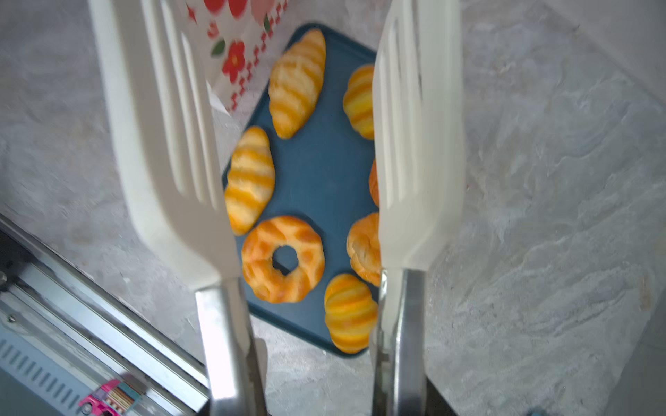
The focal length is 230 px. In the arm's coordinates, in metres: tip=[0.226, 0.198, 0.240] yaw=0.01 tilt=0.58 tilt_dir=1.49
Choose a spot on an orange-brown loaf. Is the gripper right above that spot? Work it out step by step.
Orange-brown loaf: pixel (276, 288)
Spot straight below the gripper: (308, 286)
Gap right in the image ≈ -0.040 m
Gap up in the image ≈ -0.002 m
Image right, in the arm's axes = (cos(yaw), sin(yaw)) = (cos(0.01), sin(0.01)) = (1.000, 0.010)
Image up, in the arm's axes = (-sin(yaw), cos(yaw)) = (-0.010, 1.000)
Move = gap right × image right + gap up × image up = -0.040 × (1.000, 0.010) + (-0.002) × (-0.010, 1.000) = (-0.040, -0.002) m
Goal = tip + move = (0.226, 0.198) + (-0.040, -0.002) = (0.186, 0.196) m
Distance to move = √((-0.040)² + (-0.002)²) = 0.040 m
Lined up (within 0.02 m)? 0.040 ≥ 0.02, so no
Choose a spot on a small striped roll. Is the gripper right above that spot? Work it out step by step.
Small striped roll: pixel (357, 101)
Spot straight below the gripper: (308, 286)
Gap right in the image ≈ 0.060 m
Gap up in the image ≈ 0.217 m
Image right, in the arm's axes = (cos(yaw), sin(yaw)) = (cos(0.01), sin(0.01)) = (1.000, 0.010)
Image up, in the arm's axes = (-sin(yaw), cos(yaw)) = (-0.010, 1.000)
Move = gap right × image right + gap up × image up = 0.060 × (1.000, 0.010) + 0.217 × (-0.010, 1.000) = (0.058, 0.218) m
Goal = tip + move = (0.226, 0.198) + (0.058, 0.218) = (0.284, 0.416) m
Distance to move = √(0.058² + 0.218²) = 0.226 m
Lined up (within 0.02 m)? 0.226 ≥ 0.02, so no
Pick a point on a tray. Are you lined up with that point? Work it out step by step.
Tray: pixel (322, 161)
Spot straight below the gripper: (308, 286)
Gap right in the image ≈ 0.019 m
Gap up in the image ≈ 0.159 m
Image right, in the arm's axes = (cos(yaw), sin(yaw)) = (cos(0.01), sin(0.01)) = (1.000, 0.010)
Image up, in the arm's axes = (-sin(yaw), cos(yaw)) = (-0.010, 1.000)
Move = gap right × image right + gap up × image up = 0.019 × (1.000, 0.010) + 0.159 × (-0.010, 1.000) = (0.017, 0.159) m
Goal = tip + move = (0.226, 0.198) + (0.017, 0.159) = (0.243, 0.357) m
Distance to move = √(0.017² + 0.159²) = 0.160 m
Lined up (within 0.02 m)? 0.160 ≥ 0.02, so no
